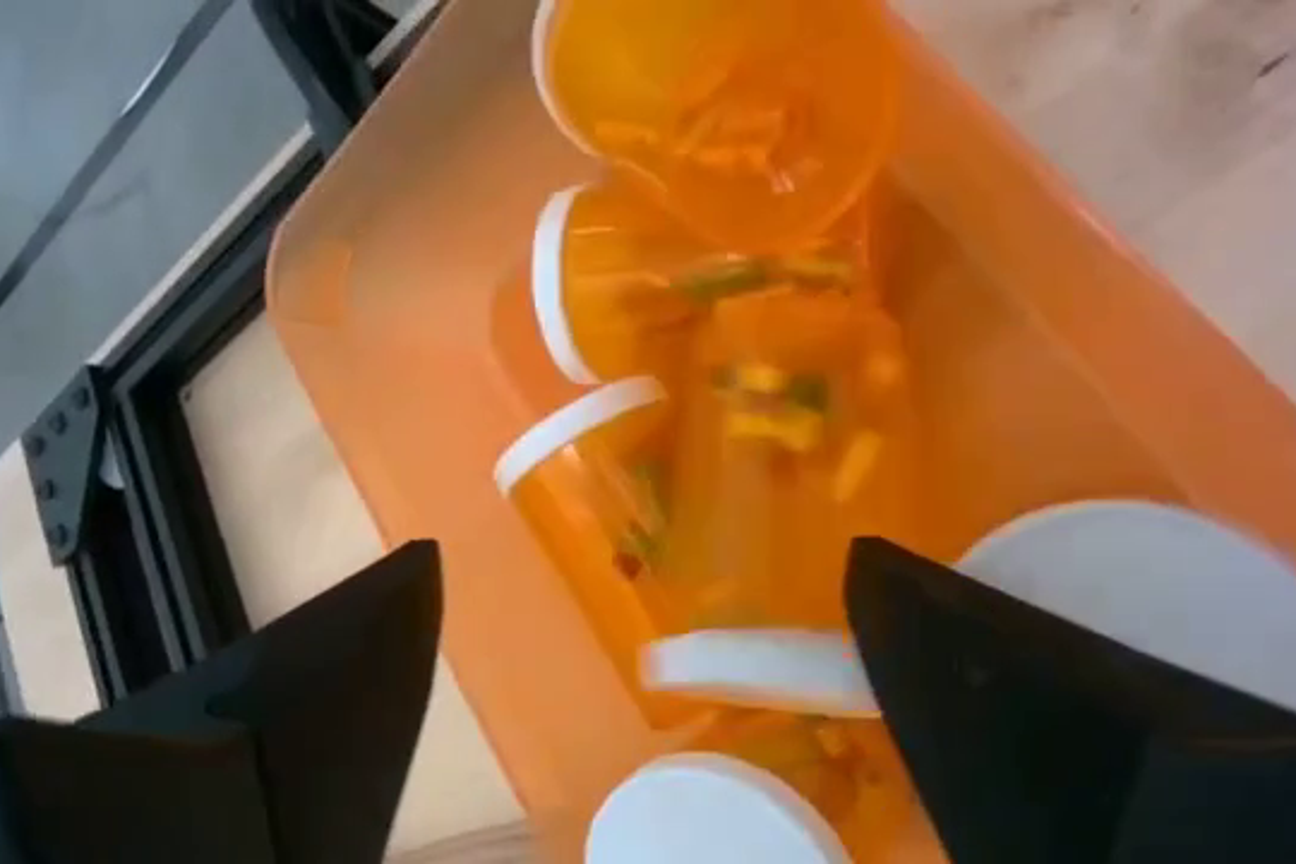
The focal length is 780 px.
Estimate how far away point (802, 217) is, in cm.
13.7
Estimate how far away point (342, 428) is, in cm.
18.0
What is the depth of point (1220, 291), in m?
0.141
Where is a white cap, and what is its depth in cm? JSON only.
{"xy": [699, 812], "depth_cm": 12.2}
